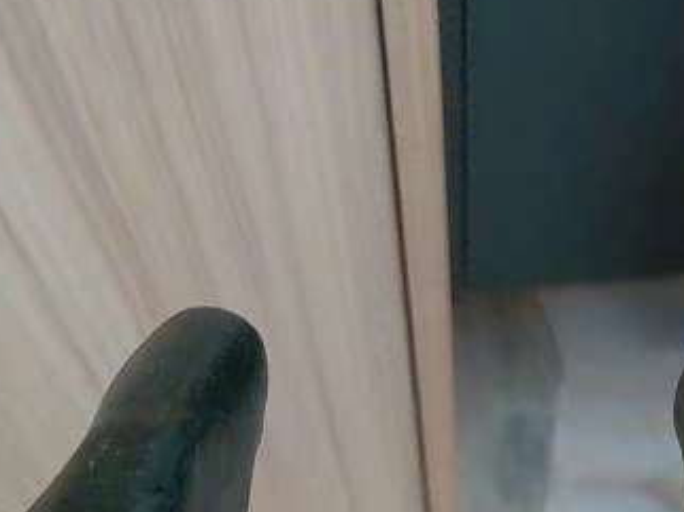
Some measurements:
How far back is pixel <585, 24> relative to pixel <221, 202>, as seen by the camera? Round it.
14 cm

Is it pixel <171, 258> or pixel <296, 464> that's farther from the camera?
Pixel <296, 464>

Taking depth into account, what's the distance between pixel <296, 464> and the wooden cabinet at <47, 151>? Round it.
21 cm

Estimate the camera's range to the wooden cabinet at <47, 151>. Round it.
29 cm

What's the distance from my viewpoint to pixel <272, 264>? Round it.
33 cm

